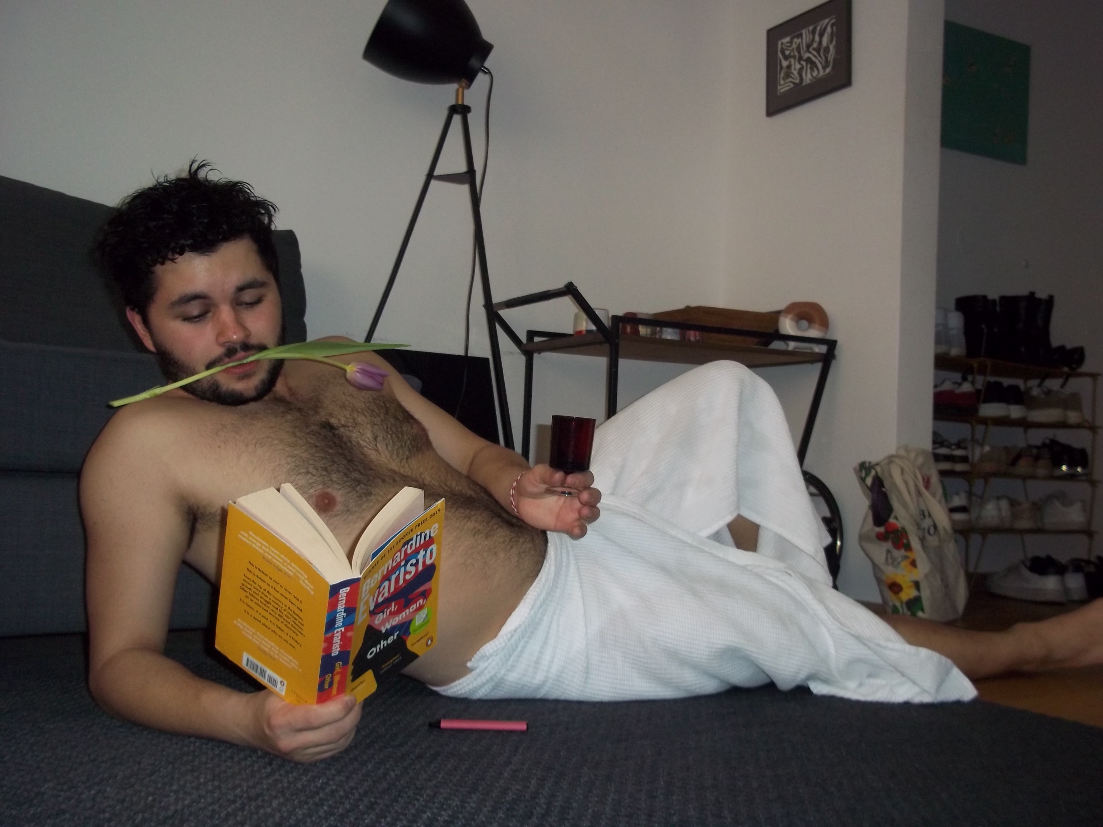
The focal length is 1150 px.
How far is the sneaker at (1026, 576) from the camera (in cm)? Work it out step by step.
Edge pixels: (986, 580), (1063, 580)
Real size across the line of sight ≈ 20.8 cm
Apparent size = 1063 - 986 = 77 px
Distance = focal length · real size / apparent size = 1150 · 20.8 / 77 = 310.6 cm
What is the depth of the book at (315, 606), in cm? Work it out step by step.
Edge pixels: (218, 593), (438, 593)
Real size across the line of sight ≈ 20.5 cm
Apparent size = 438 - 218 = 220 px
Distance = focal length · real size / apparent size = 1150 · 20.5 / 220 = 107.2 cm
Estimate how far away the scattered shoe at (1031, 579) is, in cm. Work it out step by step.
Edge pixels: (986, 581), (1064, 581)
Real size across the line of sight ≈ 20.9 cm
Apparent size = 1064 - 986 = 78 px
Distance = focal length · real size / apparent size = 1150 · 20.9 / 78 = 308.1 cm
